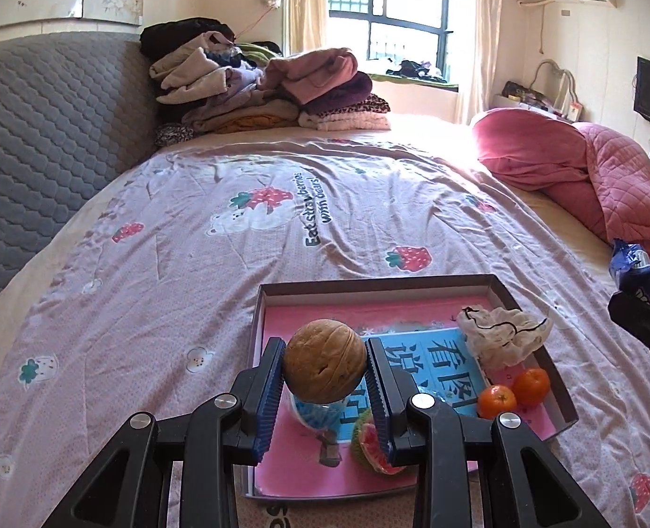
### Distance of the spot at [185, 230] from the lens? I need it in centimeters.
I'd say 44 centimeters.

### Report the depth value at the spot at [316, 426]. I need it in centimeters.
Looks like 19 centimeters.

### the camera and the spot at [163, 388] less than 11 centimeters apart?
No.

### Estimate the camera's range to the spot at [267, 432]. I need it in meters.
About 0.08 meters.

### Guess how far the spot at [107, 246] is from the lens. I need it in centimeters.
Its depth is about 40 centimeters.

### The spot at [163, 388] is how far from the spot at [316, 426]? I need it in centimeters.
15 centimeters

